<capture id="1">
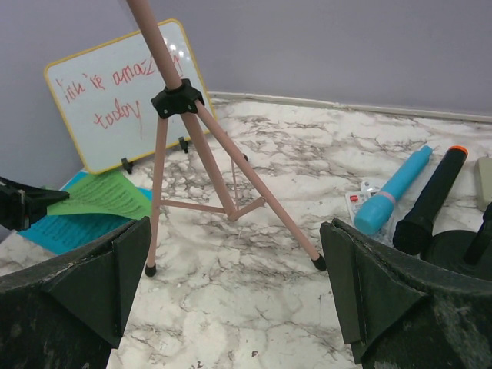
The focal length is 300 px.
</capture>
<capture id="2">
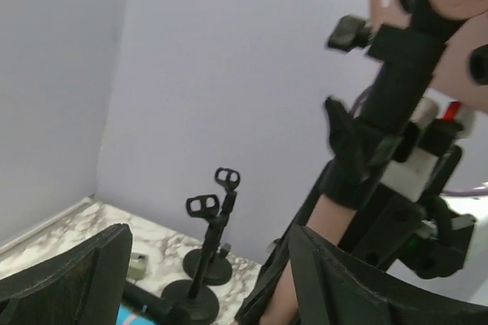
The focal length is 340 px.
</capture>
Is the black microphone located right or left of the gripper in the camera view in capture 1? right
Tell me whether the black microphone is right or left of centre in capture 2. left
